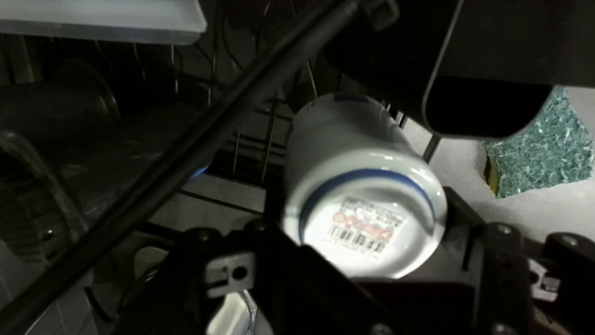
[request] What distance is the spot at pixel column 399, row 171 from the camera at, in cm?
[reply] Approximately 13 centimetres.
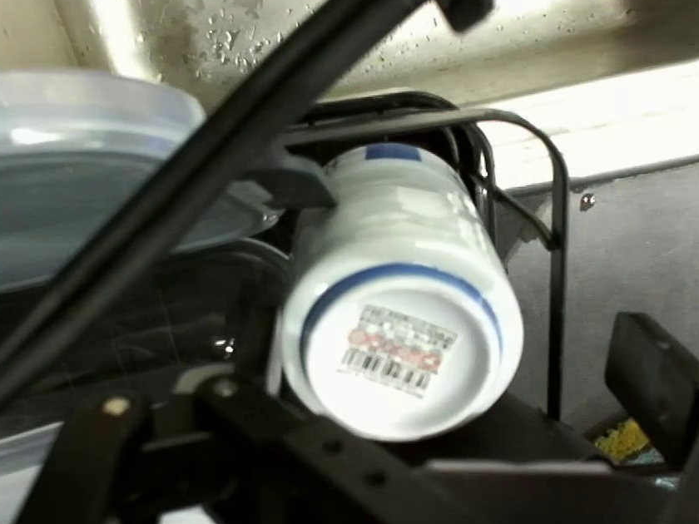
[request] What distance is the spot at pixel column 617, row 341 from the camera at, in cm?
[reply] Approximately 16 centimetres.
